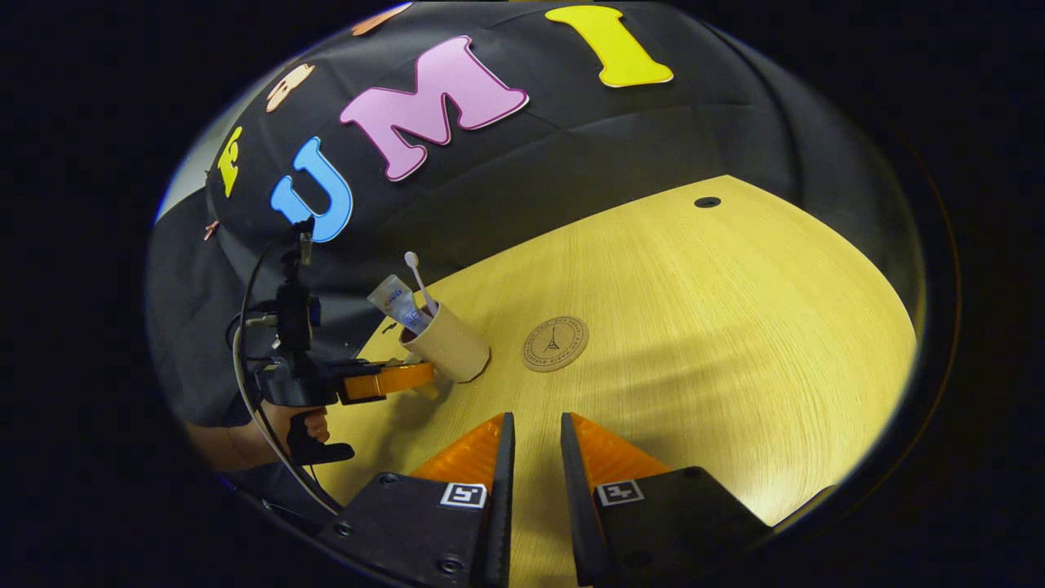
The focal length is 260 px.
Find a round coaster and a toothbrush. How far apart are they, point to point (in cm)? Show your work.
Round coaster: at (557, 341), depth: about 31.5 cm
Toothbrush: at (433, 309), depth: about 30.6 cm
Gap in the image plane: about 15.7 cm
Depth gap = 31.5 - 30.6 = 0.9 cm
Total distance = sqrt(gap in the image plane^2 + depth gap^2) = sqrt(15.7^2 + 0.9^2) = 15.7 cm
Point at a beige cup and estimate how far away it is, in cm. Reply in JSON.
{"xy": [447, 344], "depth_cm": 30.0}
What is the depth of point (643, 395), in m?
0.199
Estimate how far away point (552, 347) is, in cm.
31.2
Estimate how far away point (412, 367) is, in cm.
27.2
